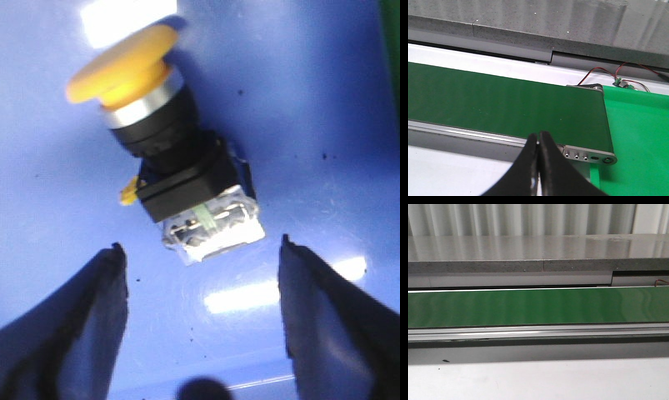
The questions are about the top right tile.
How much more remote from the camera is the spot at 597,75 than the bright green tray @ 636,139, in meters? Just the number. Answer: 0.149
In this photo, does the green belt @ 510,104 lie less than 0.87 metres from the point the shot was taken from? (Y/N) Answer: Y
The spot at 489,92 is how far from the camera, in meters? Just the number. Answer: 0.372
Can you measure the spot at 465,108 to the bright green tray @ 636,139, in meters? Just the number. Answer: 0.327
Is the spot at 464,177 nearer than 0.18 metres to the camera or not? (Y/N) Answer: N
